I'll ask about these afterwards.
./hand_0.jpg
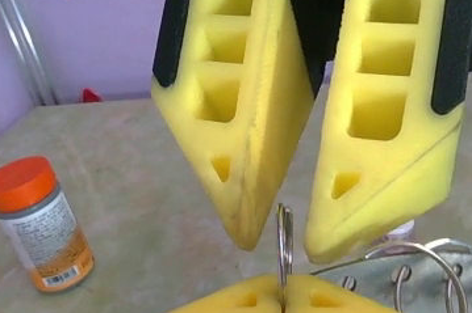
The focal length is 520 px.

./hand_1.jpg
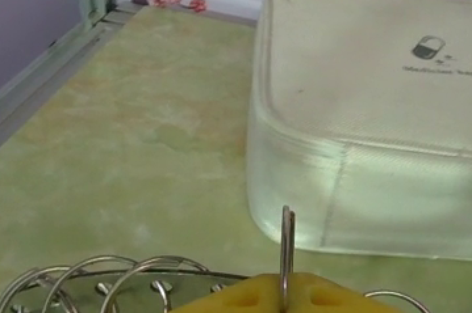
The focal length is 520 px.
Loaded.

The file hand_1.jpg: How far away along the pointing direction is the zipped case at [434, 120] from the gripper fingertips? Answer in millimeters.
approx. 206 mm
